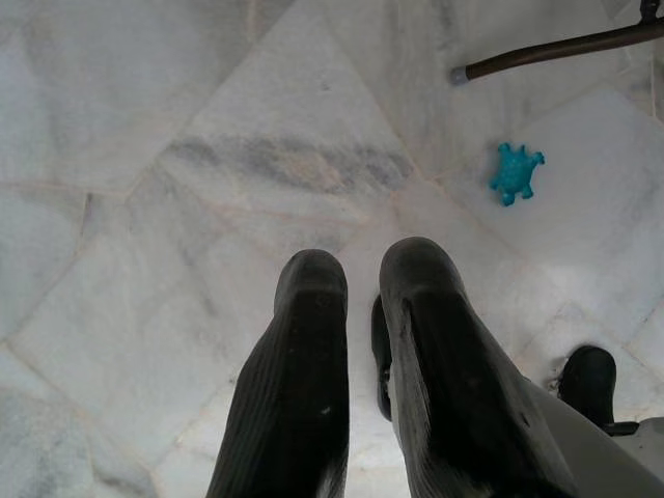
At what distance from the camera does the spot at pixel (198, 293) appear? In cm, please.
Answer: Roughly 65.9 cm.
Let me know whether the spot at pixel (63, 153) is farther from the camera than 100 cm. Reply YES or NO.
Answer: NO.
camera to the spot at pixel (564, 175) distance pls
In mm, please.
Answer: Roughly 633 mm.
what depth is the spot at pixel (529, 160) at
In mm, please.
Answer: Roughly 618 mm.
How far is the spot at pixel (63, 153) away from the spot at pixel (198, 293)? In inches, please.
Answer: Roughly 12.6 in.
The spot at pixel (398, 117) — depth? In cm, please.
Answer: Roughly 64.6 cm.
